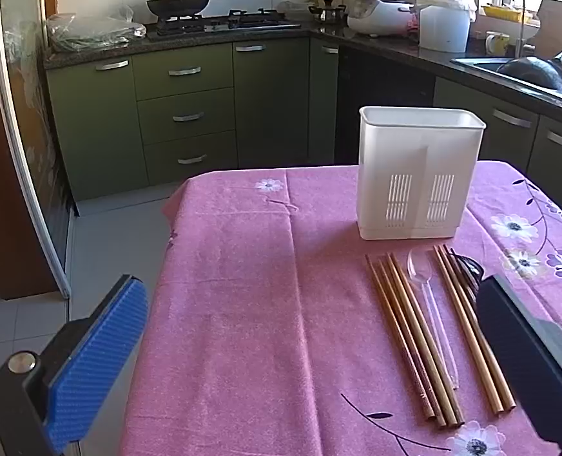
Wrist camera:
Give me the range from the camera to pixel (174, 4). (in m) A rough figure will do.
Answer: That's 1.61 metres.
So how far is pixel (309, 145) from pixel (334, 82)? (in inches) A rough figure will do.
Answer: approx 19 inches
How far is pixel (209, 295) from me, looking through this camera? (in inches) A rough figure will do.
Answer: Its depth is about 17 inches.
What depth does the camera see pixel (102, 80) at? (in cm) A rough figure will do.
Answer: Roughly 153 centimetres from the viewpoint.
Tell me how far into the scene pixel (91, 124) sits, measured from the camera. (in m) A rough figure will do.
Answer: 1.62 metres or so.
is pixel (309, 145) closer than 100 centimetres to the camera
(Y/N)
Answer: N.
